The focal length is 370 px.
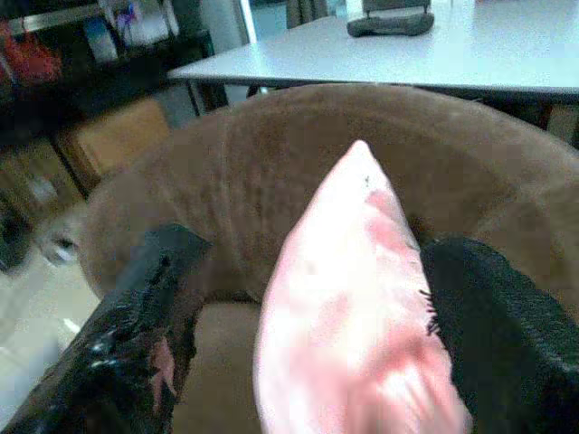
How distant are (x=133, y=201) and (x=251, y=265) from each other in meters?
0.231

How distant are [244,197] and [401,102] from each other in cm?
27.2

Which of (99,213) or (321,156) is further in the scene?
(99,213)

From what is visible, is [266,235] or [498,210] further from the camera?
[266,235]

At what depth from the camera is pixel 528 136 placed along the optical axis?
0.365 meters

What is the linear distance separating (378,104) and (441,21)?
549 mm

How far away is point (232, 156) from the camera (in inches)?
23.39

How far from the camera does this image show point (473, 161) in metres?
0.363

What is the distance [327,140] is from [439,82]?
17.4cm

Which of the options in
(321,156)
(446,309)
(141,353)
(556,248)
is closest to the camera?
(141,353)

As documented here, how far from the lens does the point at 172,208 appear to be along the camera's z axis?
2.062 ft

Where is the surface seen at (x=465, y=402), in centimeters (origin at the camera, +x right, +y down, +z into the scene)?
(3.8, 4.0, 7.8)

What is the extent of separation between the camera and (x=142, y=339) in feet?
0.207

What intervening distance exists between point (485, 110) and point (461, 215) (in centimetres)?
14.6

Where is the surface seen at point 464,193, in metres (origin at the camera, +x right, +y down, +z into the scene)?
(0.170, -0.022, 0.356)

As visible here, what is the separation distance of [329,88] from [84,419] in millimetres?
544

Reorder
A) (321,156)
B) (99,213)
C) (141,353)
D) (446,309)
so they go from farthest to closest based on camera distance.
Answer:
(99,213) → (321,156) → (446,309) → (141,353)

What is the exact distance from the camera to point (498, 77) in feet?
1.583

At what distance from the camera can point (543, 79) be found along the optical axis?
1.478ft

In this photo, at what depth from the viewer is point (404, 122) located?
17.14 inches

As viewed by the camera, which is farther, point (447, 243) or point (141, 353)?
point (447, 243)

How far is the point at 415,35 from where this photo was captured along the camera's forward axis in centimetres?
77.7

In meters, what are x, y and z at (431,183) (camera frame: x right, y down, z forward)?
(0.149, -0.034, 0.385)
